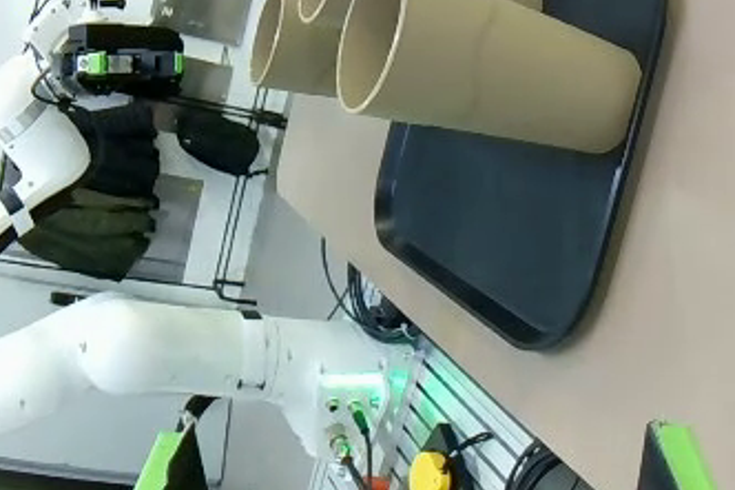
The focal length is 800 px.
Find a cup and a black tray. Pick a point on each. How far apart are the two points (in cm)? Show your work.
Cup: pixel (439, 52), depth ~ 37.7 cm
Black tray: pixel (499, 220), depth ~ 56.1 cm
Difference in the image plane ~ 9.5 cm
Depth difference = 56.1 - 37.7 = 18.4 cm
Straight-line distance = sqrt(difference in the image plane**2 + depth difference**2) = sqrt(9.5**2 + 18.4**2) = 20.7 cm
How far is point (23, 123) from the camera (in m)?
0.949
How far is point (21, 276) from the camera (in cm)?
400.0
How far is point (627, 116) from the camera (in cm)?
44.0
